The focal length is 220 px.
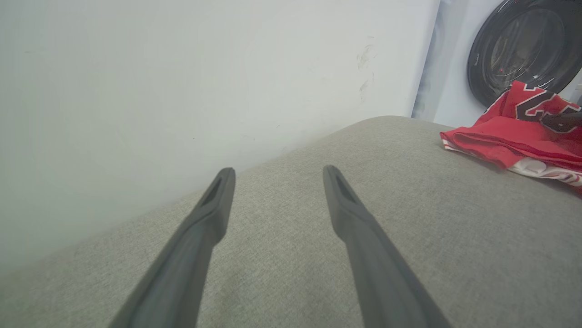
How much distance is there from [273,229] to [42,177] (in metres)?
0.323

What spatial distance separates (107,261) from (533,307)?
33.2cm

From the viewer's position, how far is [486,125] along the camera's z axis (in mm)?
341

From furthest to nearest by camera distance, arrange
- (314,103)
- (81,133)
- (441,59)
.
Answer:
(441,59) → (314,103) → (81,133)

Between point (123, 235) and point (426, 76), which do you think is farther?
point (426, 76)

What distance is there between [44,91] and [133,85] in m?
0.099

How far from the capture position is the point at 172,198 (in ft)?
1.341

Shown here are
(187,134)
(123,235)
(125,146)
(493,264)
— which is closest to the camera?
(493,264)

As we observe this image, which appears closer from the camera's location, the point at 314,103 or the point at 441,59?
the point at 314,103

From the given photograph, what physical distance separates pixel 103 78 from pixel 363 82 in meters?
0.640

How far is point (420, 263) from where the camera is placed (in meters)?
0.172

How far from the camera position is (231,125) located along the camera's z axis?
0.444 m

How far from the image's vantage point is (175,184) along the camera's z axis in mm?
405

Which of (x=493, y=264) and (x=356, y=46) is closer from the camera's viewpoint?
(x=493, y=264)

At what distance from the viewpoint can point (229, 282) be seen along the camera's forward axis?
16.5 cm

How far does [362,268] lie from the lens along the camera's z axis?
2.60 inches

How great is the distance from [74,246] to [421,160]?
42.8cm

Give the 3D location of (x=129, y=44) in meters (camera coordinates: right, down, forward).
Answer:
(-0.220, -0.154, 0.298)

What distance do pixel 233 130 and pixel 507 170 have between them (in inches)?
17.57

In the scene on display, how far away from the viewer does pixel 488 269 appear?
16.6 centimetres

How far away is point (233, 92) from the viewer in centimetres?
42.5

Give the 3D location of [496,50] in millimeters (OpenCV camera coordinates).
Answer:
(769, -399, 799)

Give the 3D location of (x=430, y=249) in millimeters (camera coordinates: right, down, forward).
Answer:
(117, 77, 183)
